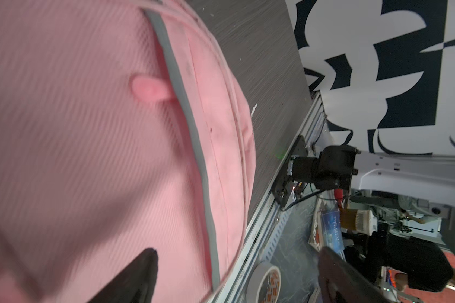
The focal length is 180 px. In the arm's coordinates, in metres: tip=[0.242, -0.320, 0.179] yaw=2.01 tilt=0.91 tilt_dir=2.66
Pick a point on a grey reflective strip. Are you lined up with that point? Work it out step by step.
Grey reflective strip: pixel (210, 221)
Spot straight below the gripper: (172, 229)
Offset right in the picture ≈ 0.032 m
Offset up in the picture ≈ 0.000 m
Picture right, in the arm's axes = (cos(yaw), sin(yaw)) = (cos(2.01), sin(2.01)) = (-0.425, 0.905)
Picture up, in the arm's axes = (-sin(yaw), cos(yaw)) = (-0.905, -0.425)
Move = offset right × picture right + offset up × picture up = 0.032 × (-0.425, 0.905) + 0.000 × (-0.905, -0.425) = (-0.014, 0.029) m
Target = tip + move = (0.242, -0.320) + (-0.014, 0.029) = (0.228, -0.291) m
Distance to move = √((-0.014)² + 0.029²) = 0.032 m
Lined up (within 0.02 m)? 0.032 ≥ 0.02, so no
